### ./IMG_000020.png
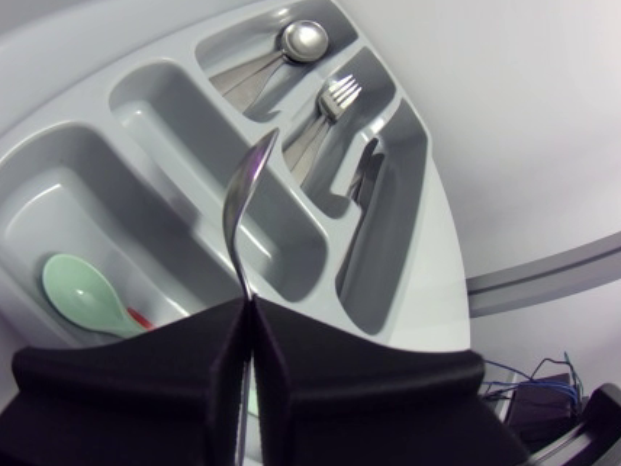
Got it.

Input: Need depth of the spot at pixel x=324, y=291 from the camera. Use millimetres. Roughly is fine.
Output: 158 millimeters
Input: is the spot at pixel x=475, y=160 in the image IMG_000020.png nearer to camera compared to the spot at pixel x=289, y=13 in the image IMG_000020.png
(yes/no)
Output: no
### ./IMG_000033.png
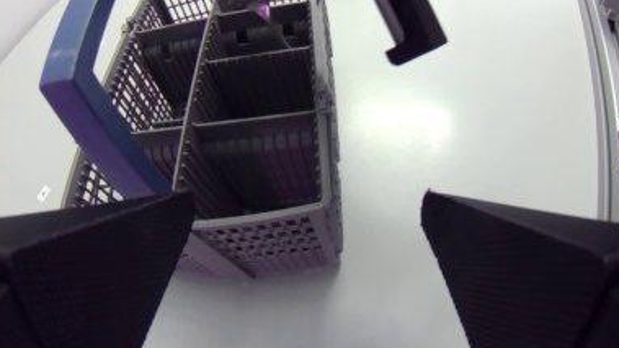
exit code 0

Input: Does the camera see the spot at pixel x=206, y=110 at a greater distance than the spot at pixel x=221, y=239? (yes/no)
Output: yes
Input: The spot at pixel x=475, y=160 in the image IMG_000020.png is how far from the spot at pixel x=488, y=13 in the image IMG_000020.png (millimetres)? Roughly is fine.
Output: 290 millimeters
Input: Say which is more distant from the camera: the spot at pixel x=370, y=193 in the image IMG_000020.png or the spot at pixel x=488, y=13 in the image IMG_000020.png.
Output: the spot at pixel x=488, y=13 in the image IMG_000020.png
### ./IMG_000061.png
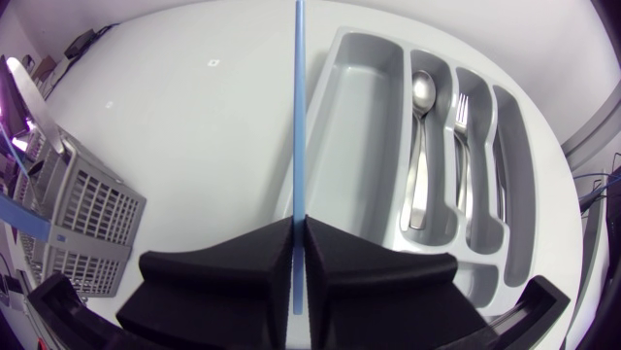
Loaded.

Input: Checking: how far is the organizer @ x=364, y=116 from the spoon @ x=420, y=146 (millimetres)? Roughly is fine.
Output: 74 millimeters
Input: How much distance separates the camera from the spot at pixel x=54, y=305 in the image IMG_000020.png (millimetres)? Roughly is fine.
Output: 91 millimeters
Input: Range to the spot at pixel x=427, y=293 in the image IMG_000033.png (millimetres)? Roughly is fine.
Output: 242 millimeters
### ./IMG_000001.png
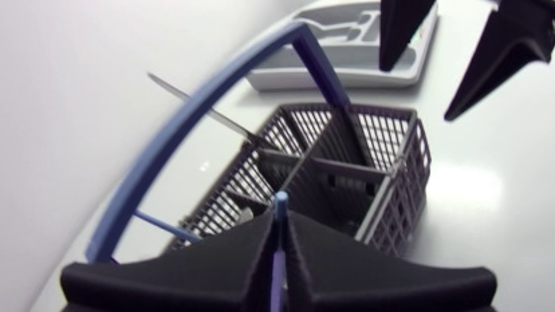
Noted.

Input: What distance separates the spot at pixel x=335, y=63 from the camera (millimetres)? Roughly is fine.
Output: 536 millimeters
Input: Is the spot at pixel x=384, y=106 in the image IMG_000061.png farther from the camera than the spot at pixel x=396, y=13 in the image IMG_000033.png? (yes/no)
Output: yes
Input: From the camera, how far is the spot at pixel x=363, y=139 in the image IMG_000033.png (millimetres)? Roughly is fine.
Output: 308 millimeters
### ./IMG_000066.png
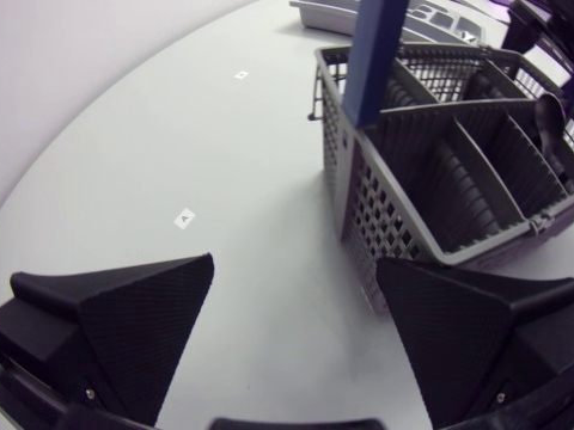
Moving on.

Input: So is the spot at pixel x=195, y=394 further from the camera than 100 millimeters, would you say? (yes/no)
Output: yes
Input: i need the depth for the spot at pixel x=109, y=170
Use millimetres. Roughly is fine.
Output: 280 millimeters
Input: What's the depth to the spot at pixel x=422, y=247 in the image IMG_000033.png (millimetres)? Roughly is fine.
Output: 258 millimeters
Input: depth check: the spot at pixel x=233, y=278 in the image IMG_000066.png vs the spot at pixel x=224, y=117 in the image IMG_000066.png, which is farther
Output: the spot at pixel x=224, y=117 in the image IMG_000066.png
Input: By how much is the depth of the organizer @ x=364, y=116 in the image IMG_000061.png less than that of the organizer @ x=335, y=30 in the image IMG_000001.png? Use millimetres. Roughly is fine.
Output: 377 millimeters
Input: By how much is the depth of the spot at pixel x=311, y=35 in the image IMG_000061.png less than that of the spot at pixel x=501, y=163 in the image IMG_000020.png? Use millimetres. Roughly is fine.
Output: 257 millimeters
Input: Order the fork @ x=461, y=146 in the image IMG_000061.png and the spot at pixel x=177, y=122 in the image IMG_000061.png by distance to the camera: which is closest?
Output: the fork @ x=461, y=146 in the image IMG_000061.png
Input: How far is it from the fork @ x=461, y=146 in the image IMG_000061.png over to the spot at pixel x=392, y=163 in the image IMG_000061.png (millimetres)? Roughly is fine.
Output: 124 millimeters
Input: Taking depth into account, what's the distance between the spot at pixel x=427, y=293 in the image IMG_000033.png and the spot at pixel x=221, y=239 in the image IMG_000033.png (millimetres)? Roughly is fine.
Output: 148 millimeters
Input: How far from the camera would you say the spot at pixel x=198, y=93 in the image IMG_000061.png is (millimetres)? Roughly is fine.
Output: 276 millimeters
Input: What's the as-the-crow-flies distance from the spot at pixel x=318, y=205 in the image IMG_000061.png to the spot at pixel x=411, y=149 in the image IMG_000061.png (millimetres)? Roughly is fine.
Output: 119 millimeters
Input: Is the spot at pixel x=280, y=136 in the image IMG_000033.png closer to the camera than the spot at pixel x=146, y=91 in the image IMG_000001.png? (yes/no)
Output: yes
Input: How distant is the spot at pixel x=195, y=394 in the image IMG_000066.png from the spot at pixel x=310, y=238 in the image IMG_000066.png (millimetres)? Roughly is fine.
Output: 153 millimeters
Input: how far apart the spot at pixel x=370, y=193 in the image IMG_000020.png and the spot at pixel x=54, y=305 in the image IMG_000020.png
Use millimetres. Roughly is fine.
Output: 262 millimeters
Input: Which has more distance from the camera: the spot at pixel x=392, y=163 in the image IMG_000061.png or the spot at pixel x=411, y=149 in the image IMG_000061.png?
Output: the spot at pixel x=411, y=149 in the image IMG_000061.png
